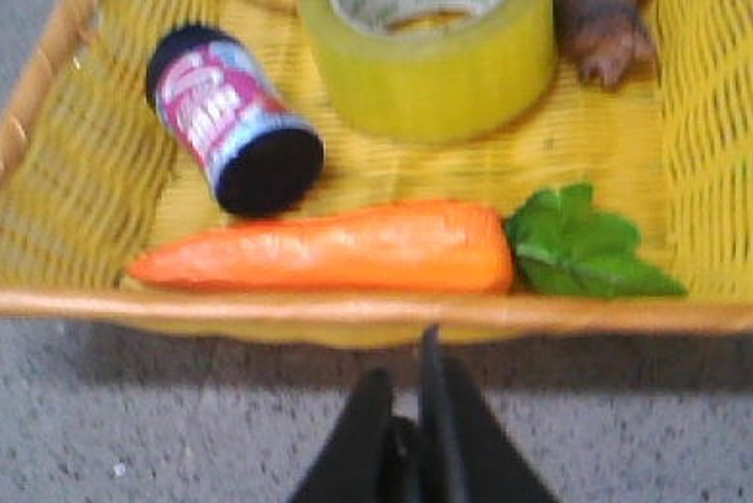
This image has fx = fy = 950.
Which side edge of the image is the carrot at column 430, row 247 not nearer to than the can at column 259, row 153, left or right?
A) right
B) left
B)
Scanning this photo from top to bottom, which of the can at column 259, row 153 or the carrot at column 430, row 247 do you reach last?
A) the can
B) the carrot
B)
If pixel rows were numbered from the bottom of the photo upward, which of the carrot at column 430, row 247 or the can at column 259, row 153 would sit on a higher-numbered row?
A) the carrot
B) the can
B)
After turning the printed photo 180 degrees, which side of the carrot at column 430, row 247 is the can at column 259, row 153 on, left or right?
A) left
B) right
B)
